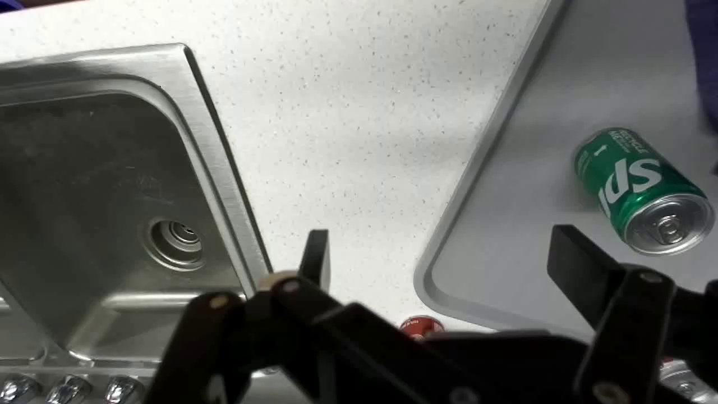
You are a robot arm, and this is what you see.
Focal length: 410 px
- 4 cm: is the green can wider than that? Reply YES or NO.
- YES
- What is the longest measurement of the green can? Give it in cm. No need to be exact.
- 11 cm
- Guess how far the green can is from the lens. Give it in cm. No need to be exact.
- 27 cm
